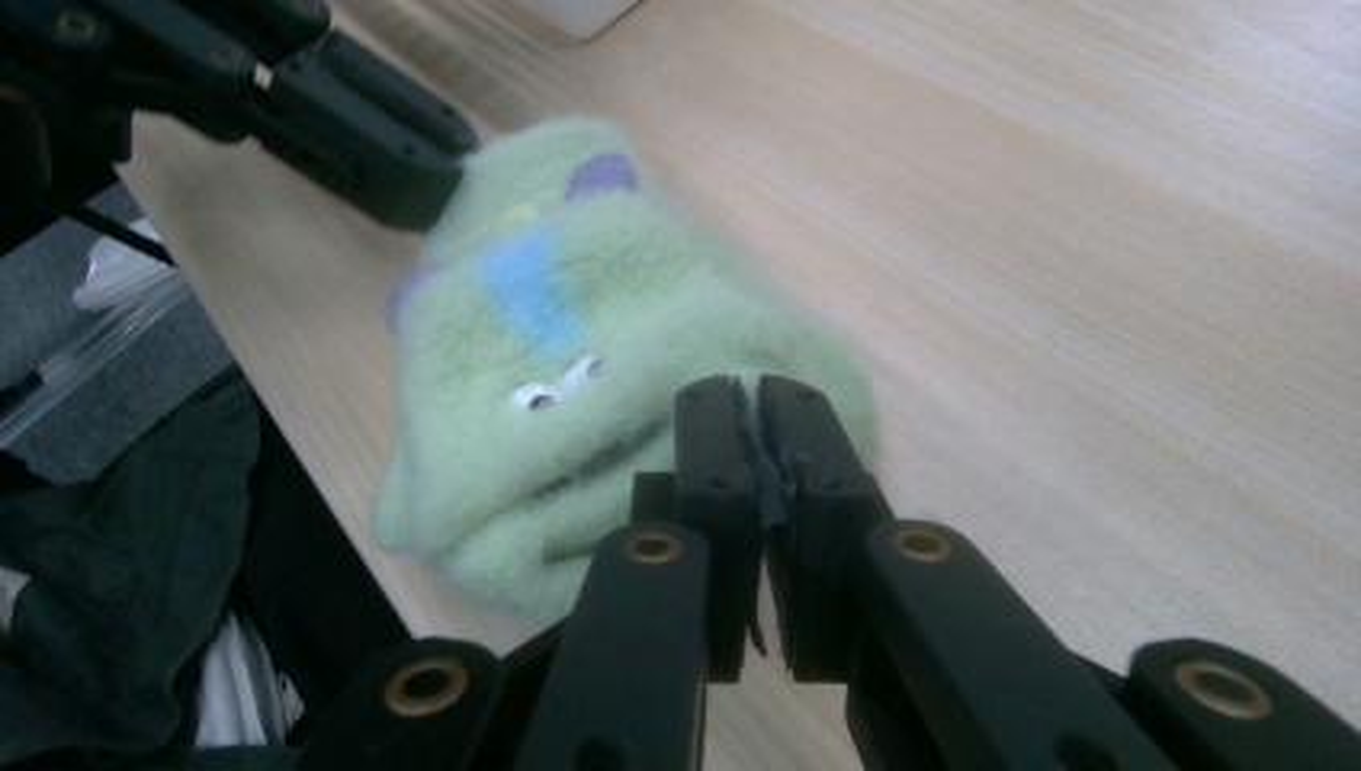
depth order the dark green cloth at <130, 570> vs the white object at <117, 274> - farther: the white object
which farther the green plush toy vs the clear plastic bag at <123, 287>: the clear plastic bag
